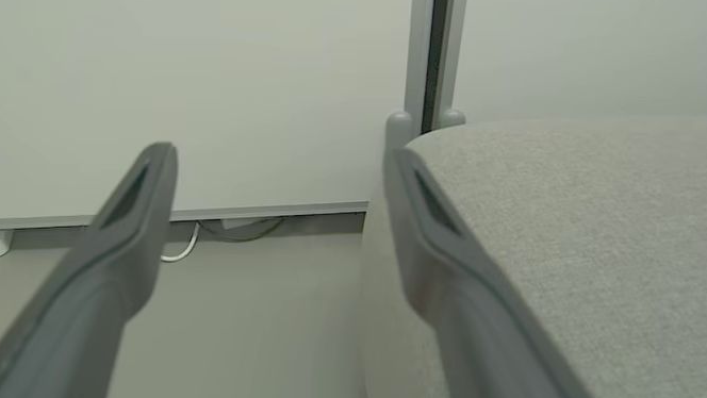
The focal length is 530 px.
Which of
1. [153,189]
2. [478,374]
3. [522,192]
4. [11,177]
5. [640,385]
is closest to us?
[478,374]

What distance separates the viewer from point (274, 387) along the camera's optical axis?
66.7cm

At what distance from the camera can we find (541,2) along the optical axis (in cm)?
72.2

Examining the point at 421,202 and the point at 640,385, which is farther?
the point at 640,385

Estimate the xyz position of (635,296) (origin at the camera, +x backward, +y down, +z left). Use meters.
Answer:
(-0.311, 0.052, -0.153)

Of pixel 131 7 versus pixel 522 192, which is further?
pixel 131 7

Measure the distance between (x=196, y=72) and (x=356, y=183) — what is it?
31.0 cm

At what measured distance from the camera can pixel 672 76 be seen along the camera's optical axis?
81.4 cm

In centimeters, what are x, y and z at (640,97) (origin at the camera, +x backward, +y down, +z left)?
(-83.0, -15.7, -43.4)

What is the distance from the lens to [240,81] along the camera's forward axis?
722mm

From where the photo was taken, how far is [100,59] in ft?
2.20

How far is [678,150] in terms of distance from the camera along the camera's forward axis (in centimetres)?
44.7

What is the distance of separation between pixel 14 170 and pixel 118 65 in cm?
25.4

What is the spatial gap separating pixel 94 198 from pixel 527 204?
668 millimetres

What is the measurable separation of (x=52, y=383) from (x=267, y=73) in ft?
2.29

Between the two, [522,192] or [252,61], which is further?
[252,61]

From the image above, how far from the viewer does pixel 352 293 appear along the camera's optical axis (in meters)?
0.81

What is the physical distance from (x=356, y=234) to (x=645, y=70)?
511mm

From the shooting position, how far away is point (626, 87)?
0.82m

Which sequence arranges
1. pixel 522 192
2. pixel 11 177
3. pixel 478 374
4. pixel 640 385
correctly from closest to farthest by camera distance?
pixel 478 374, pixel 640 385, pixel 522 192, pixel 11 177

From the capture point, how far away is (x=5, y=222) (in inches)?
31.29

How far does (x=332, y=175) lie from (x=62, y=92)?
0.43 metres

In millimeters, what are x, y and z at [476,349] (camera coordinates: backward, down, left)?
(-70, 19, -15)
